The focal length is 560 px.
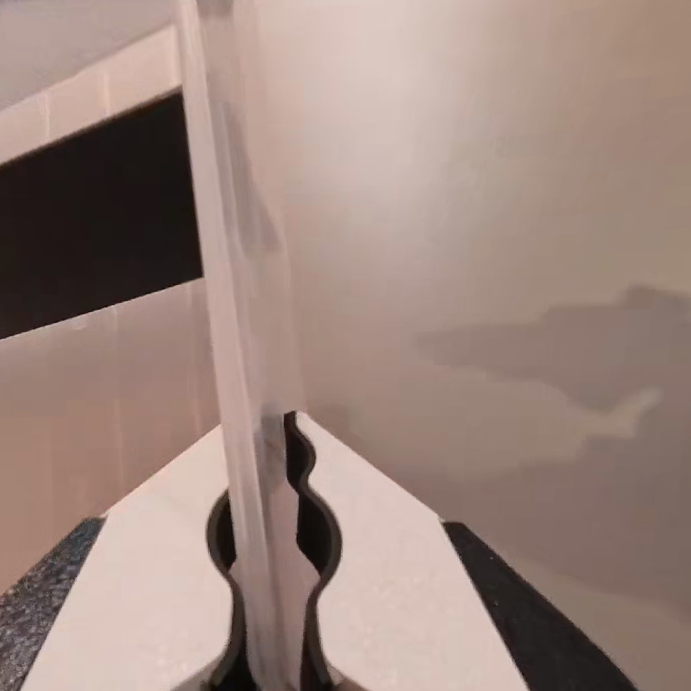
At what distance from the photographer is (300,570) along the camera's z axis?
5.17 inches

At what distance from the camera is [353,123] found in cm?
38.4

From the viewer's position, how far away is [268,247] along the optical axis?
0.17m

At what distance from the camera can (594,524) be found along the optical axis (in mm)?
238

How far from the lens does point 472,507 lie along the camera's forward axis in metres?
0.25

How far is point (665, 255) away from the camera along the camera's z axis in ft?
0.96

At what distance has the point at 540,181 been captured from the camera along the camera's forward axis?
0.33 m

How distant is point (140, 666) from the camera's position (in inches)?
2.37

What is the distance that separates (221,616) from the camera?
6.9 centimetres
